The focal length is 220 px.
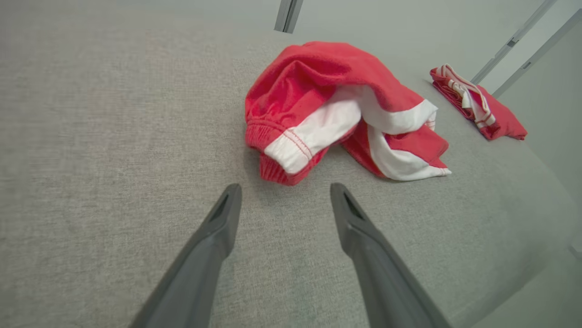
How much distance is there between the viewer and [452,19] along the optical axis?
792 millimetres

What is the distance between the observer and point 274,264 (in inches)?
5.56

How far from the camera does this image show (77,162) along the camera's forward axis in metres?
0.134

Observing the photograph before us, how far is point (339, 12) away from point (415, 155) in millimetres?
648

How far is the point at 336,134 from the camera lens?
5.54 inches

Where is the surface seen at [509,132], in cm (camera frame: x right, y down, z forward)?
(40.2, -4.7, 39.2)

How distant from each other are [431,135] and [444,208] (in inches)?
3.03

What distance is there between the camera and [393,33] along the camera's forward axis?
78.1 centimetres

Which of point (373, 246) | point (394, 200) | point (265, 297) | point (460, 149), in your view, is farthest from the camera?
point (460, 149)

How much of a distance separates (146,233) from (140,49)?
197 millimetres

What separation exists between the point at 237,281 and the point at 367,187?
0.434ft

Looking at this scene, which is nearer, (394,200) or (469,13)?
(394,200)

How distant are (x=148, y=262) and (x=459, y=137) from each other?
41.4 cm

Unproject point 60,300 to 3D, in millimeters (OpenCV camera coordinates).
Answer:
(-108, 67, 97)

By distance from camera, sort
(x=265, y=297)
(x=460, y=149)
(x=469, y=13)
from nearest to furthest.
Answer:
1. (x=265, y=297)
2. (x=460, y=149)
3. (x=469, y=13)

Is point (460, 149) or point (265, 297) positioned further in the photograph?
point (460, 149)

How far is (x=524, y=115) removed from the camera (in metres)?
0.881

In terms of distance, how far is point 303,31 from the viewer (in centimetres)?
69.5

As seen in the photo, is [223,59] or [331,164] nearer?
[331,164]

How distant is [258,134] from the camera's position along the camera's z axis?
136mm

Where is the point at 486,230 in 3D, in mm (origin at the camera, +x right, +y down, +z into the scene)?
(211, 78, 233)

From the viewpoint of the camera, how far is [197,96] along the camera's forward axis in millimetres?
202

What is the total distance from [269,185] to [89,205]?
110mm
